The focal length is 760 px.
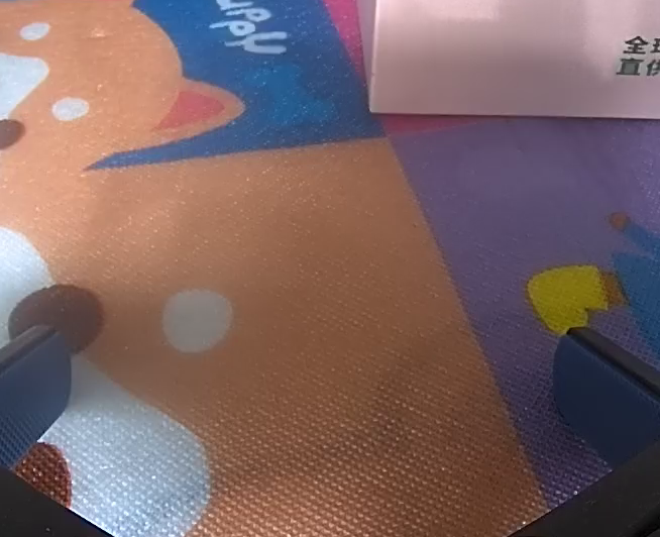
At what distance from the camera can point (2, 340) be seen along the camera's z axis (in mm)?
160

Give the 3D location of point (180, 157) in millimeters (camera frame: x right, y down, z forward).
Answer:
(-42, -30, 205)

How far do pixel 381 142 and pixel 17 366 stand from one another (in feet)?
0.416

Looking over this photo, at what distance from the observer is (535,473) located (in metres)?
0.141

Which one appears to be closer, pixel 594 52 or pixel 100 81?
pixel 594 52

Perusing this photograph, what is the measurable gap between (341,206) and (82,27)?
133 mm

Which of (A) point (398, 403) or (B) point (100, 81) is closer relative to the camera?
(A) point (398, 403)

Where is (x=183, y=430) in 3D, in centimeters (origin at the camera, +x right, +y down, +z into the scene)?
(-2.9, 3.3, 14.7)

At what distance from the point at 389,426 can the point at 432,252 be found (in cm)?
5.0

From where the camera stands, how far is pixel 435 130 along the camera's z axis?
0.216 m

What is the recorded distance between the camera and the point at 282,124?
0.217 metres

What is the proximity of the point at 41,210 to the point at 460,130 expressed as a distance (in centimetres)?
12.0

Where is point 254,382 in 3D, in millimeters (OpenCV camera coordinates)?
(-15, 24, 156)

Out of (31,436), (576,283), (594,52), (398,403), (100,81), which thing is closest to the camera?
(31,436)

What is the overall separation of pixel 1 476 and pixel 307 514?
0.071 meters

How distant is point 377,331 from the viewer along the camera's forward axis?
16.6cm

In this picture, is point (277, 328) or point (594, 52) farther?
point (594, 52)

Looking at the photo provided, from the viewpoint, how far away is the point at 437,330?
166 millimetres

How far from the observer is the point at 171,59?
0.796ft

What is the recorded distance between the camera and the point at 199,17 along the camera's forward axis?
26.3 centimetres

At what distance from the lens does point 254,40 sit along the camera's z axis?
25.0 centimetres

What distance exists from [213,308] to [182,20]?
0.450 ft

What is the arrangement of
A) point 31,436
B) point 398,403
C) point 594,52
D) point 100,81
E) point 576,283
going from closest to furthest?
1. point 31,436
2. point 398,403
3. point 576,283
4. point 594,52
5. point 100,81
